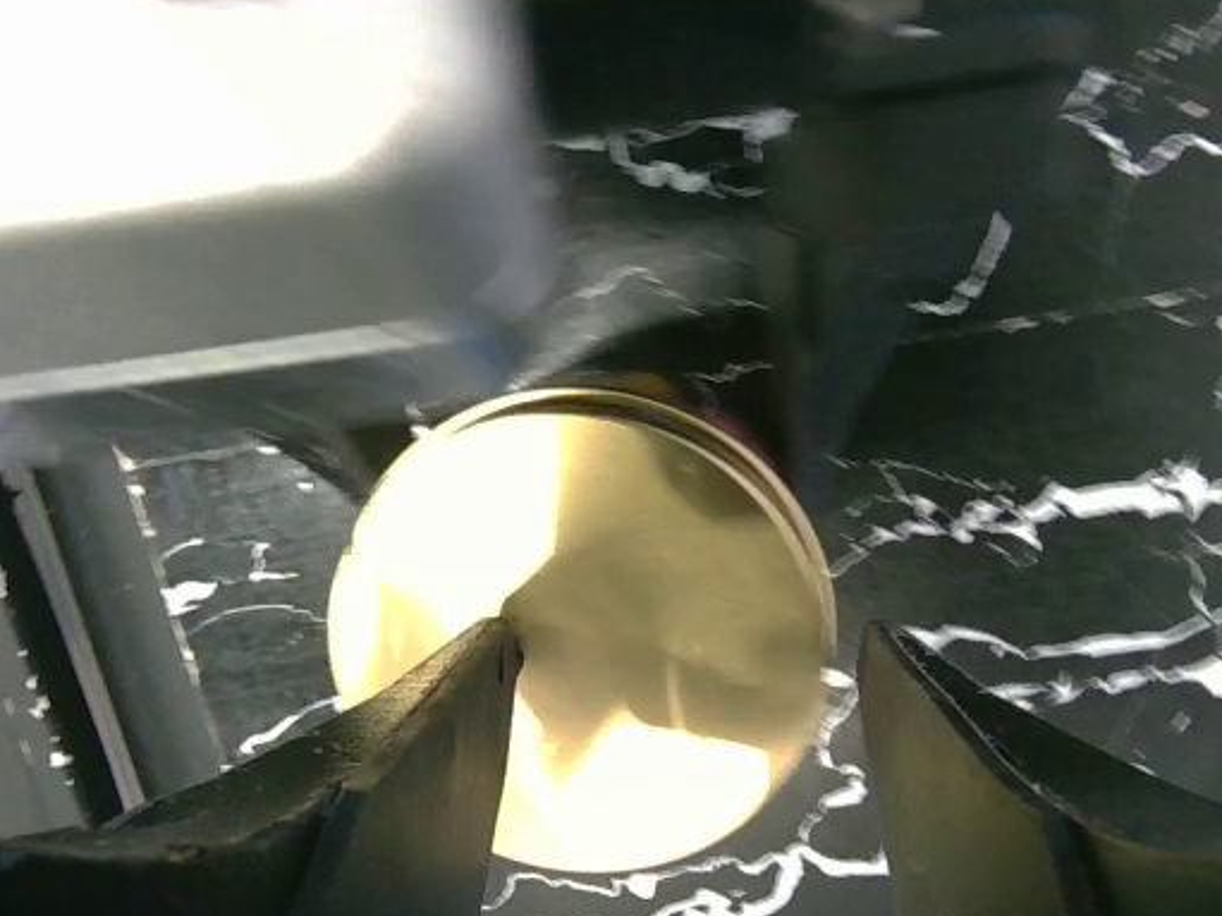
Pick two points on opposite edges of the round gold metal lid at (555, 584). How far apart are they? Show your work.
Actual span ≈ 8.2 cm
Edge pixels: (415, 446), (769, 795)
Span in pixels = √((769 - 415)² + (795 - 446)²) = 497 px
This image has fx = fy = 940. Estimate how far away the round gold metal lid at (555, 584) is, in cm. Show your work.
Depth = focal length · actual span / span in pixels = 940 · 8.2 / 497 = 15.5 cm
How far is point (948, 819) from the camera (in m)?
0.096
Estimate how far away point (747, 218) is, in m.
0.201
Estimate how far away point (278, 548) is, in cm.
22.6
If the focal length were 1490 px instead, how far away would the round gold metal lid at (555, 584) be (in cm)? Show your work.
Depth = focal length · actual span / span in pixels = 1490 · 8.2 / 497 = 24.6 cm
